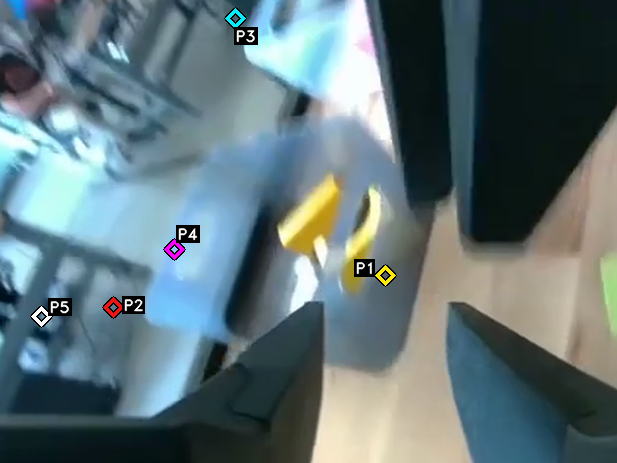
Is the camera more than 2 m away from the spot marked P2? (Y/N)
Y

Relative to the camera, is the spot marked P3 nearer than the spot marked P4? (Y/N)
N

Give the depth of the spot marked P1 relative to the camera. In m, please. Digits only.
0.25

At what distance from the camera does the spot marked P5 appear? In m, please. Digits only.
2.95

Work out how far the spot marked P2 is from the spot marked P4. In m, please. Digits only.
3.16

